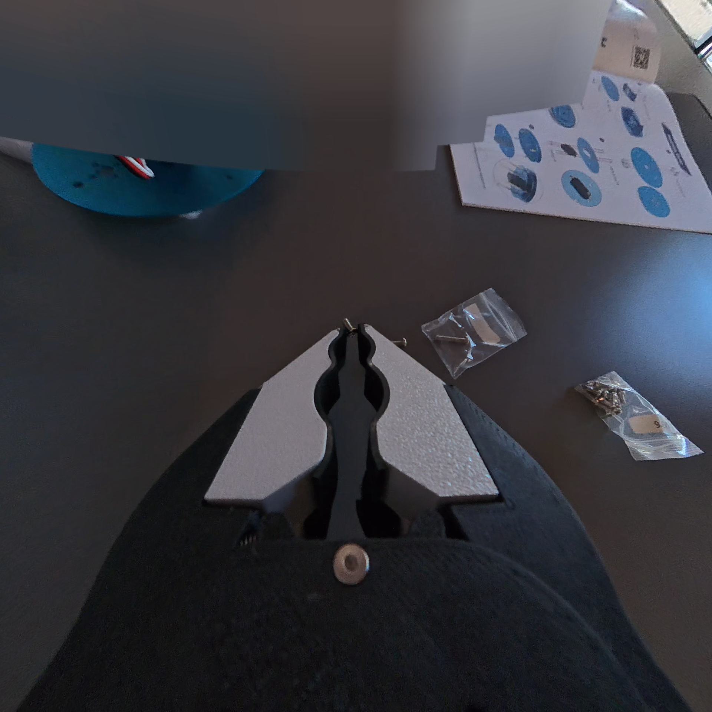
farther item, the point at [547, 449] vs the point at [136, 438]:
the point at [547, 449]
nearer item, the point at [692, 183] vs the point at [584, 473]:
the point at [584, 473]
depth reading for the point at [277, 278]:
17.8 cm
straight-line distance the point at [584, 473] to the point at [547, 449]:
2.6 cm
